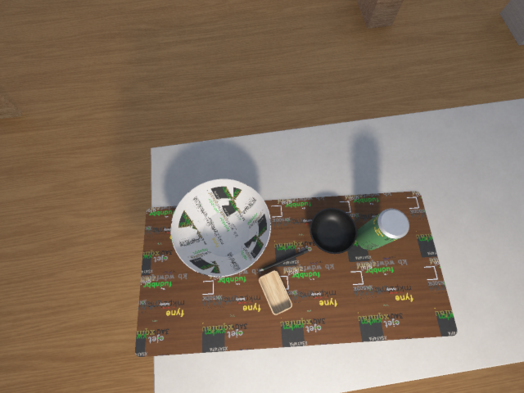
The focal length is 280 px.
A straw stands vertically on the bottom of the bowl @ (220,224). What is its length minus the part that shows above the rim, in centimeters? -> approximately 7.4 centimetres
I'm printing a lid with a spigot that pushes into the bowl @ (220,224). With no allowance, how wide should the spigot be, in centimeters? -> approximately 18.9 centimetres
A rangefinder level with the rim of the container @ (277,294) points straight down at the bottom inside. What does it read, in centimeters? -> approximately 1.4 centimetres
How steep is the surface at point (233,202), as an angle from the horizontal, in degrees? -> approximately 51 deg
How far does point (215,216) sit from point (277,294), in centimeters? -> approximately 21.0 centimetres
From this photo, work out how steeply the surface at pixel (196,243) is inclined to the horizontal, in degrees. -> approximately 50 deg
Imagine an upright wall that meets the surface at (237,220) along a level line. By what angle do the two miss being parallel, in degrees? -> approximately 90 deg
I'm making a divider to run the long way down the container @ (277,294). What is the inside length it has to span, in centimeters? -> approximately 7.3 centimetres
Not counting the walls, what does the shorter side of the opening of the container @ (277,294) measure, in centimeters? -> approximately 3.8 centimetres
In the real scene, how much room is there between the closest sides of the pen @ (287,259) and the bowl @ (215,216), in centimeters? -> approximately 4.2 centimetres
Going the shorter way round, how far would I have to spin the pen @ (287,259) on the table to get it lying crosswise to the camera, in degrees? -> approximately 22 deg
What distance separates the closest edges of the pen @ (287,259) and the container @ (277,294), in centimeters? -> approximately 0.8 centimetres
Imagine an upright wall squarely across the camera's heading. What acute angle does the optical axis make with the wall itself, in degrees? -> approximately 20 deg
